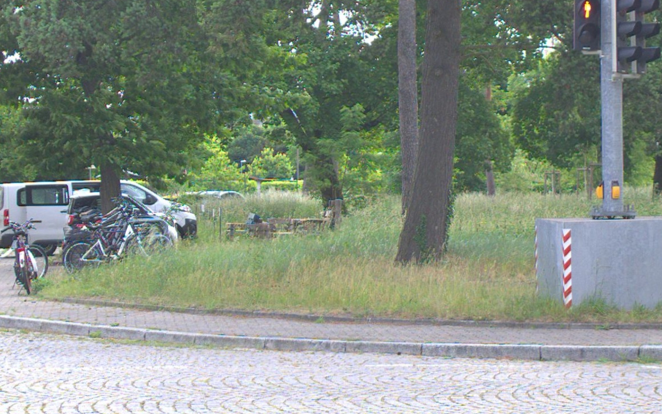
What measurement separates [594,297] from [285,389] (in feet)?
21.9

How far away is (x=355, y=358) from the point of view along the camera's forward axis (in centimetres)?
1750

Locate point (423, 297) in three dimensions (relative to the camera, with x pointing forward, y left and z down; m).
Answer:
(21.94, -1.03, 1.00)

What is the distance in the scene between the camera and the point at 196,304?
23258 millimetres

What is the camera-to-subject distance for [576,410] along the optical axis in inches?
513

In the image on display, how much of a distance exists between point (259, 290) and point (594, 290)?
499 centimetres

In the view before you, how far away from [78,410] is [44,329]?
29.0 feet

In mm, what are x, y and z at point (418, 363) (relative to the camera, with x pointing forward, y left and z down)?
(17023, -755, 1351)

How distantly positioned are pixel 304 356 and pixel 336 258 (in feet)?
32.7

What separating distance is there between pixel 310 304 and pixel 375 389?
8022mm

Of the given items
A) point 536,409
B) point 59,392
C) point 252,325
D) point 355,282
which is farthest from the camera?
point 355,282

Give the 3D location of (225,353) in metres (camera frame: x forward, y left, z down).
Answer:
(18.49, 0.99, 1.37)

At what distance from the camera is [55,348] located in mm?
18990

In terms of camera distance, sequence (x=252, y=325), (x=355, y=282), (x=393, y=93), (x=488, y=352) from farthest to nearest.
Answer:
1. (x=393, y=93)
2. (x=355, y=282)
3. (x=252, y=325)
4. (x=488, y=352)

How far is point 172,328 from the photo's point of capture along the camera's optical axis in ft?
68.9

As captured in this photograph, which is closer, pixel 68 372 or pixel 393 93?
pixel 68 372

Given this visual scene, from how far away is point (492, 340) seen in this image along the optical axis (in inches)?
749

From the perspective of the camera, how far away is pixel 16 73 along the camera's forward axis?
4095cm

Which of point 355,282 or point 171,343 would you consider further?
point 355,282

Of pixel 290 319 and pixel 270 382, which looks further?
pixel 290 319

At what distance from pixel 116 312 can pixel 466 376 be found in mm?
8701

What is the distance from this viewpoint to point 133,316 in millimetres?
22482

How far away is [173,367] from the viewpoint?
54.0ft
